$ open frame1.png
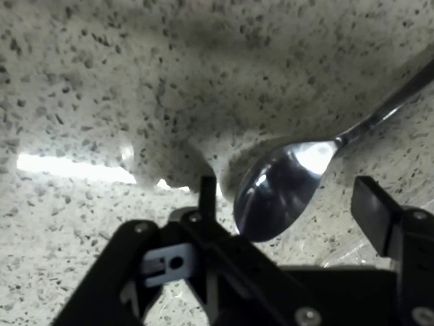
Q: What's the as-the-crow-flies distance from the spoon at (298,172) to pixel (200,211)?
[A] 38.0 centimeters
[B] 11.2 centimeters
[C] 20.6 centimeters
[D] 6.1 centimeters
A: D
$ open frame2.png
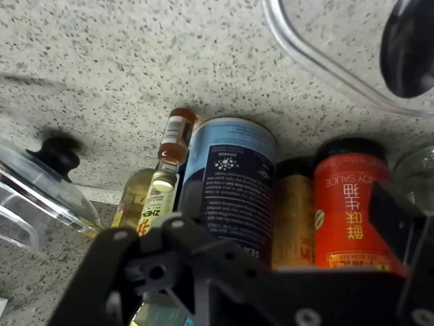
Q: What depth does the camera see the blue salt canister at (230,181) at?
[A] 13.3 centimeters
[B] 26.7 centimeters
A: B
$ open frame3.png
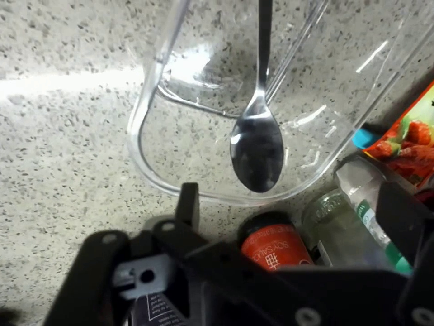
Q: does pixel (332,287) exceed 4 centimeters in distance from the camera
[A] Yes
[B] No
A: A
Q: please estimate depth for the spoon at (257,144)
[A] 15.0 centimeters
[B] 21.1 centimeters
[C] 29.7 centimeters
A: B
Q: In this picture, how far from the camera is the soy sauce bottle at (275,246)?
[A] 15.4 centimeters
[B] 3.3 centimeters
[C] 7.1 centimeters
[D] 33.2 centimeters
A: D
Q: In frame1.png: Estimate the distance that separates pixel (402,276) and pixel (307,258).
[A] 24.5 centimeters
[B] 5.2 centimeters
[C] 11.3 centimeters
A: C
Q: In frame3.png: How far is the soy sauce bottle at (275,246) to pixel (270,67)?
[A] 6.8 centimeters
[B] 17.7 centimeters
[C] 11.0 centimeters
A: B
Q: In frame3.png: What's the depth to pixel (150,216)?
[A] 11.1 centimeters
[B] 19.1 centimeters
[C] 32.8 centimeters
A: C
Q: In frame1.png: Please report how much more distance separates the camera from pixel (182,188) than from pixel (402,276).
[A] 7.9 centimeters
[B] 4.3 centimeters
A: A
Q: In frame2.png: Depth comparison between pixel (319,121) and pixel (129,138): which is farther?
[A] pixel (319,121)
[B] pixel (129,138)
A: B
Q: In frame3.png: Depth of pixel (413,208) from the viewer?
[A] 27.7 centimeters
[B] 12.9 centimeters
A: B
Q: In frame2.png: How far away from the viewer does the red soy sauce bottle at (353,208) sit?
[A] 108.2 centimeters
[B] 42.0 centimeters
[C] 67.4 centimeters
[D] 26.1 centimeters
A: D
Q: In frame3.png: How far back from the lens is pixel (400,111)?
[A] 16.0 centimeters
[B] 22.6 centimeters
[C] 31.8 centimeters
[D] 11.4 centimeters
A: C
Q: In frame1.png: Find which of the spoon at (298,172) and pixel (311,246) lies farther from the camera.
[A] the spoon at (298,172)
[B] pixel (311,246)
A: B
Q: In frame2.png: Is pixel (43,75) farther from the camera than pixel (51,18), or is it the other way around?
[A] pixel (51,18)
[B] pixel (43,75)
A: B
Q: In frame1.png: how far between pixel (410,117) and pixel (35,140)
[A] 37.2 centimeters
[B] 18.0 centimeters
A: B
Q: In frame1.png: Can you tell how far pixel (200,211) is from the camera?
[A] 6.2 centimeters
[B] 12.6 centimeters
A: B
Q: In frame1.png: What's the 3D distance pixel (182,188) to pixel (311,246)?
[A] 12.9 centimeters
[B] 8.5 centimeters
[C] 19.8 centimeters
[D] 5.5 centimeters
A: B
